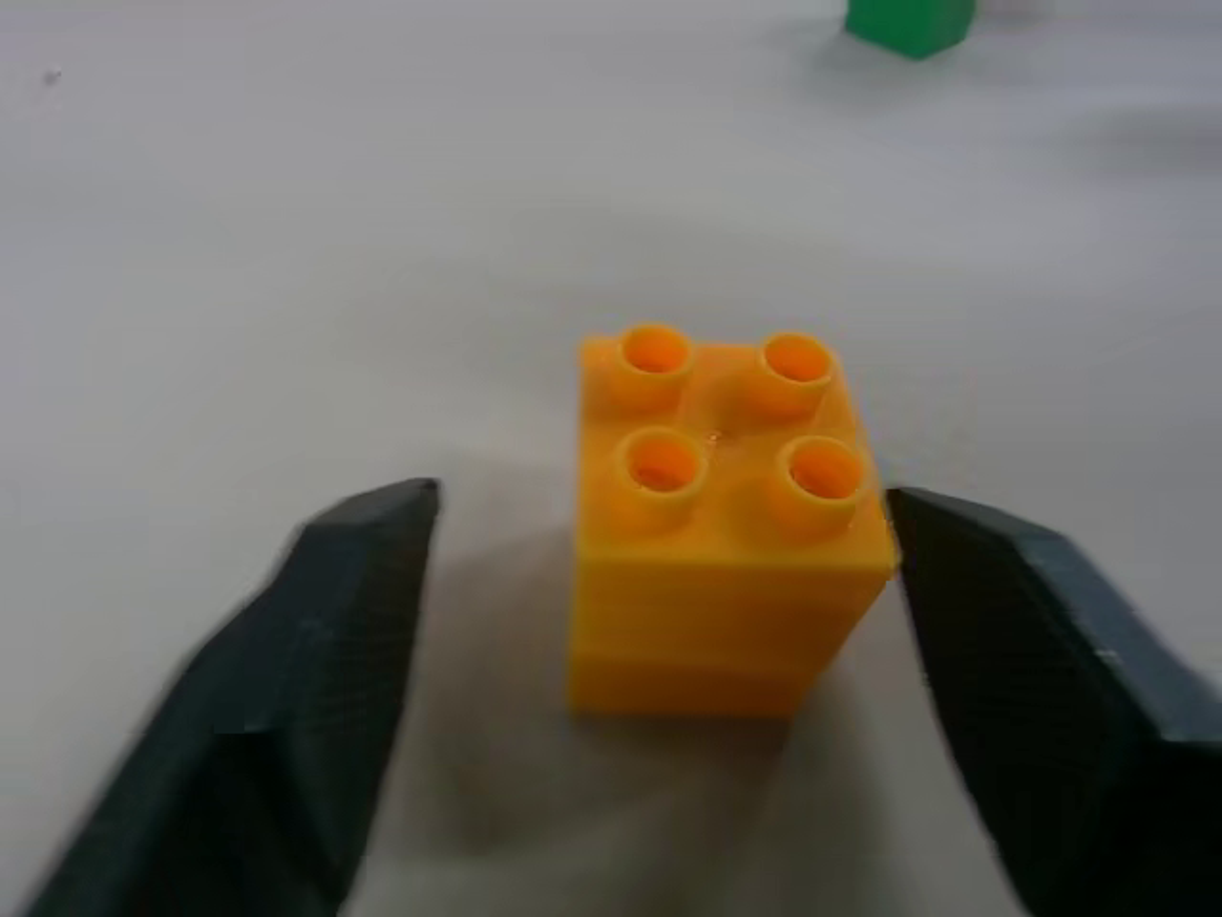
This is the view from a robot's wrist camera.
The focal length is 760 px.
What's the actual width across the yellow-orange cube in mm? Tell me briefly. My estimate is 32 mm.
Tell me the actual length of the yellow-orange cube. [mm] Tell me briefly. 48 mm or so.
distance camera the yellow-orange cube
[mm] Tell me briefly. Close to 79 mm.
